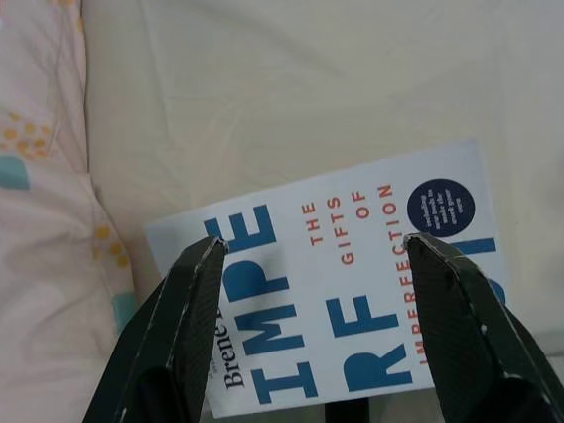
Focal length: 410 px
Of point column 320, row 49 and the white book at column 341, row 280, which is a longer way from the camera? Point column 320, row 49
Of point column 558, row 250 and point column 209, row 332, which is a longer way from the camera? Point column 558, row 250
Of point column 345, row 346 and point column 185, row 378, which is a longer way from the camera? Point column 345, row 346
